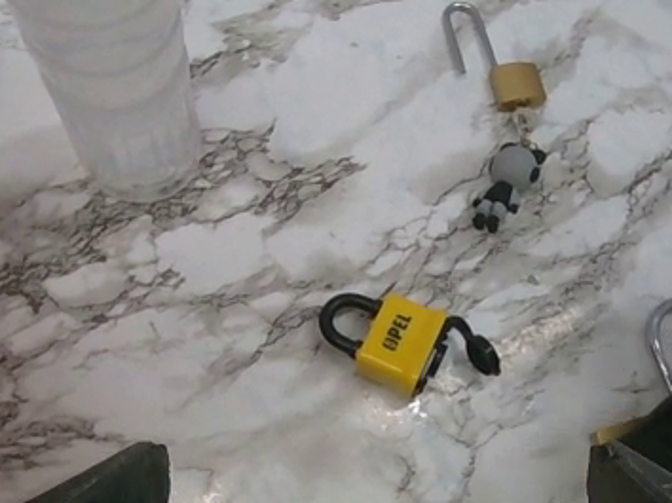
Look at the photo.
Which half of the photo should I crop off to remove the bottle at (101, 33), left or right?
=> left
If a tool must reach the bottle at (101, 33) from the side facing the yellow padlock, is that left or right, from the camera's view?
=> right
